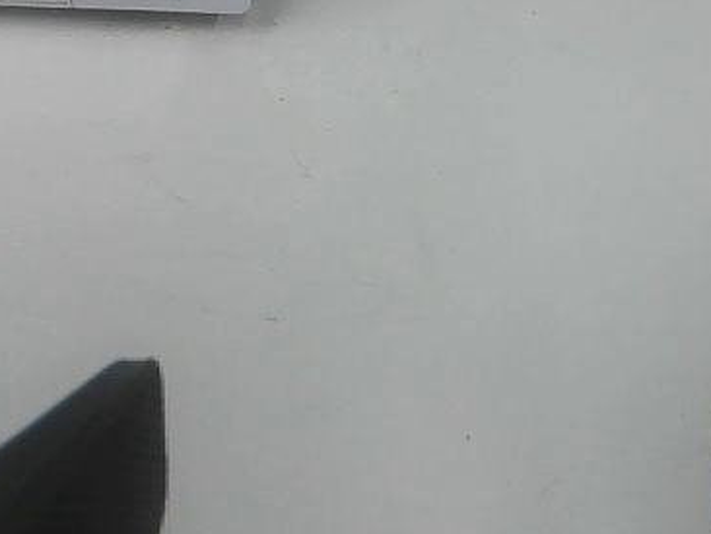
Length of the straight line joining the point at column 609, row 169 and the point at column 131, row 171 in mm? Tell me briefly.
Roughly 230mm.
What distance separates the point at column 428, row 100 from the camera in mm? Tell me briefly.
Maybe 494mm.
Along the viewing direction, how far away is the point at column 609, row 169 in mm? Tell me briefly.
Looks like 462mm.
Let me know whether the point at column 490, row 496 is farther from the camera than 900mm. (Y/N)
N
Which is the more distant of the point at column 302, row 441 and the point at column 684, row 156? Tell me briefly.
I think the point at column 684, row 156.
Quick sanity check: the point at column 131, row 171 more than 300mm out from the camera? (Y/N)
Y
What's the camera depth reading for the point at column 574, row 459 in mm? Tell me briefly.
The depth is 377mm.
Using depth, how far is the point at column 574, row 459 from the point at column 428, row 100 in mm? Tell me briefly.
My estimate is 203mm.
